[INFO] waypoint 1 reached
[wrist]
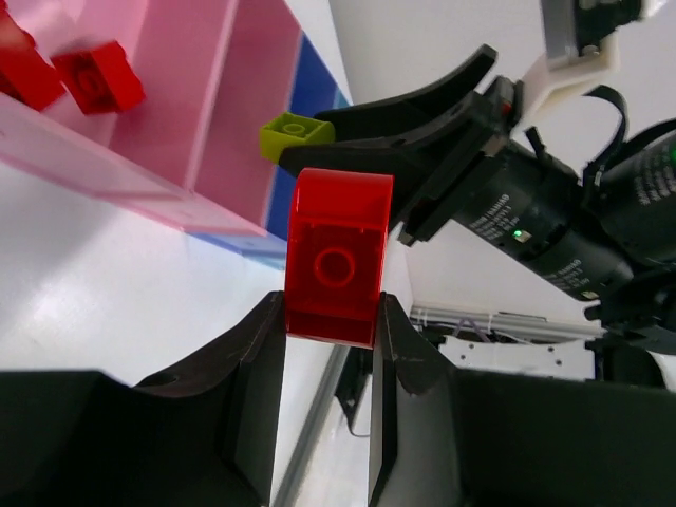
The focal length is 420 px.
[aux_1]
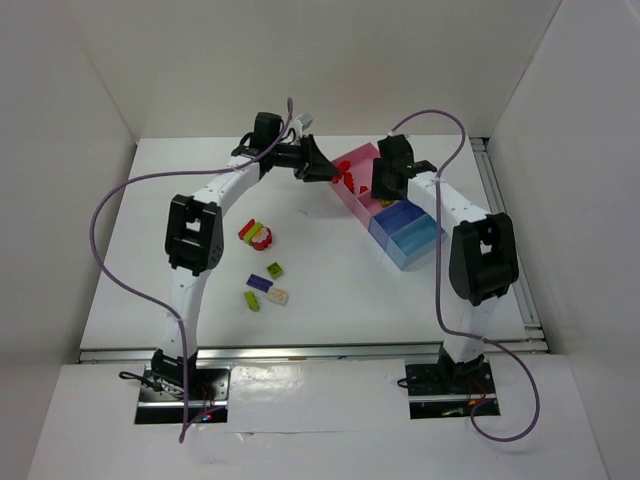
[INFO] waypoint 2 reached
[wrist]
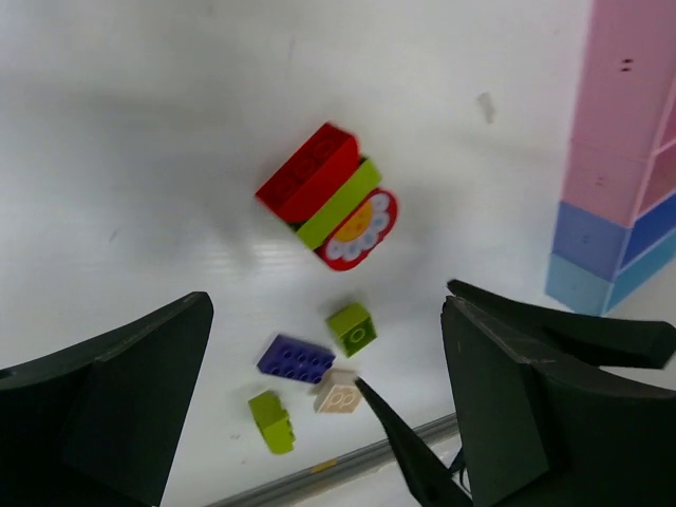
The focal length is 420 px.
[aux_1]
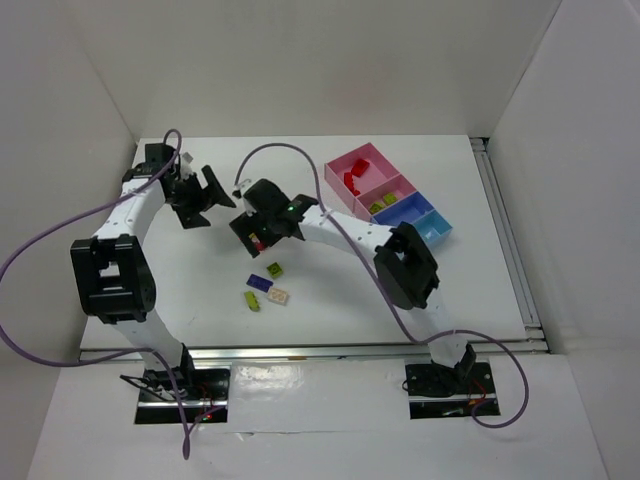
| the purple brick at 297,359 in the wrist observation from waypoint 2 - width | 3.3 cm |
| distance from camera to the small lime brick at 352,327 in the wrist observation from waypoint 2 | 32.6 cm |
